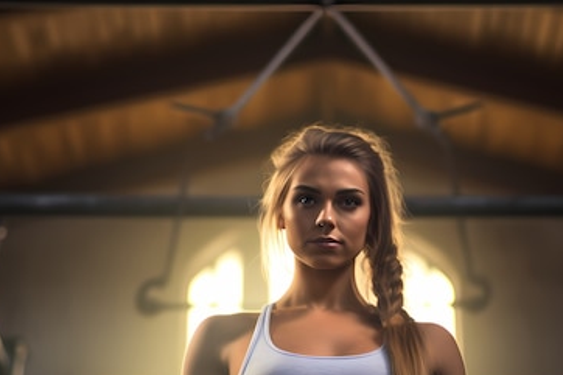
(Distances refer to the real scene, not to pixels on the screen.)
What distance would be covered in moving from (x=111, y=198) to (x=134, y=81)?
2.52 metres

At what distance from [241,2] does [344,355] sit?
8.80ft

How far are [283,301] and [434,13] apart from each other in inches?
256

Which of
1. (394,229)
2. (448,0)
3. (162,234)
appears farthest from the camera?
(162,234)

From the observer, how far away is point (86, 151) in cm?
893

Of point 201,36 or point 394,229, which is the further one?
point 201,36

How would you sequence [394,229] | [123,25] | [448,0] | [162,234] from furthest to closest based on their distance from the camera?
1. [162,234]
2. [123,25]
3. [448,0]
4. [394,229]

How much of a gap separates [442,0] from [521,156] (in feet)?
17.9

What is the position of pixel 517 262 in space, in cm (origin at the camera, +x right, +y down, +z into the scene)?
(179, 57, 874)

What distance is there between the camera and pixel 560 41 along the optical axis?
24.7ft

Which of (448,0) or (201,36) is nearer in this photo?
(448,0)

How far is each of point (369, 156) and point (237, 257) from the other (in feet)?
24.9

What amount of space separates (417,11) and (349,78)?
1284 millimetres

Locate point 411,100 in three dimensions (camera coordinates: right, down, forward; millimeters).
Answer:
(570, -382, 5079)

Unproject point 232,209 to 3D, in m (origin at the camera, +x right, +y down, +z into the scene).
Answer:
(-0.23, 0.10, 5.50)

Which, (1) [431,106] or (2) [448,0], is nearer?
(2) [448,0]

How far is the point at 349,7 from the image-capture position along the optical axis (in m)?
3.85

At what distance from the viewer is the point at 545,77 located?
7.93 metres

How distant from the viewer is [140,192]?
9.12 meters

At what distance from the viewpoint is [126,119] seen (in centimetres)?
857

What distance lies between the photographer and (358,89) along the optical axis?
9018mm

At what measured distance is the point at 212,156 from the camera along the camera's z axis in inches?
366

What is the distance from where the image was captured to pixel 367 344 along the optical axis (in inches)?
52.7
